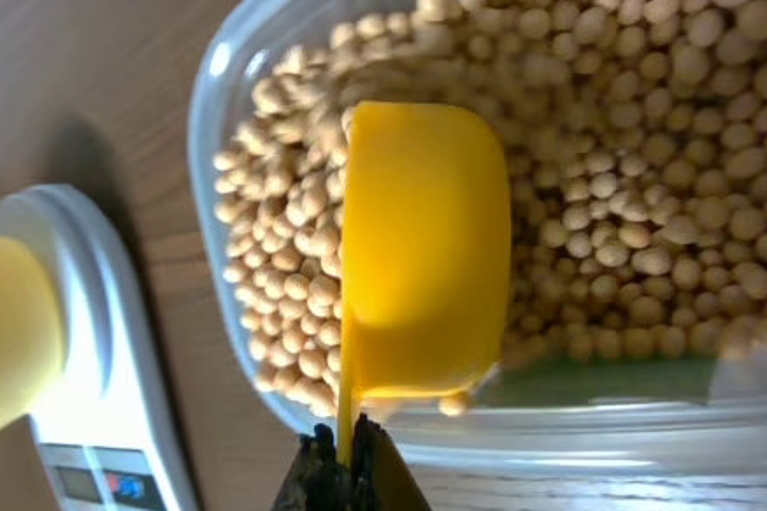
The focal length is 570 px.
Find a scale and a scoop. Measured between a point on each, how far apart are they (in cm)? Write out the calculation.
Scale: at (107, 441), depth ≈ 33.3 cm
Scoop: at (427, 202), depth ≈ 10.2 cm
Gap across the image ≈ 18.4 cm
Depth gap = 33.3 − 10.2 = 23.1 cm
Straight-line distance = √(gap across the image² + depth gap²) = √(18.4² + 23.1²) = 29.5 cm
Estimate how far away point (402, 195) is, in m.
0.10
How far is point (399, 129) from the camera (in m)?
0.11
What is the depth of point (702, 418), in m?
0.10
